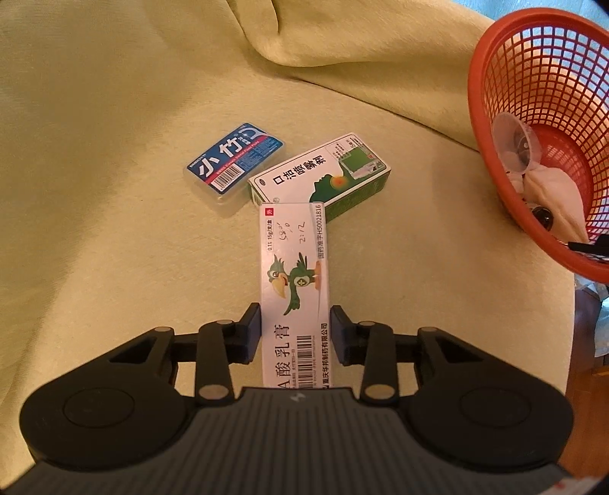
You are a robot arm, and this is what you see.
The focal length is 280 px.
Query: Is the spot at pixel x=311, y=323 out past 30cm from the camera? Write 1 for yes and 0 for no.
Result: 0
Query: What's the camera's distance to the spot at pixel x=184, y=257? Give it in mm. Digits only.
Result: 204
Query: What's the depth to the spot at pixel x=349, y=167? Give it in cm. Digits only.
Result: 20.9
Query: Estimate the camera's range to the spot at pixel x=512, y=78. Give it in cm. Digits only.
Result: 18.5
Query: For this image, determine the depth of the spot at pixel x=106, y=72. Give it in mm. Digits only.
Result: 160
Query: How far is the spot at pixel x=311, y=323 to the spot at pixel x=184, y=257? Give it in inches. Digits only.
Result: 4.6
